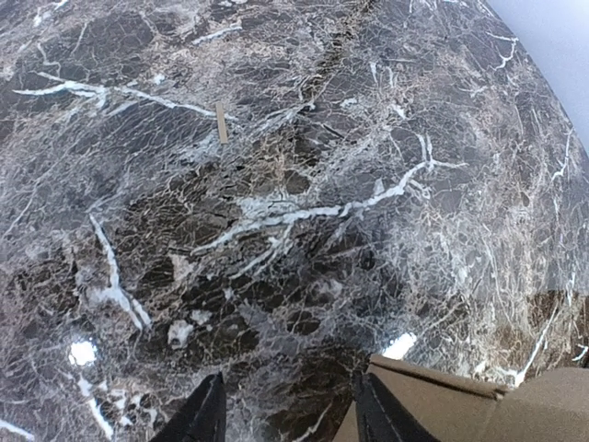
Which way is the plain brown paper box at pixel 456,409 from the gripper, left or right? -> right
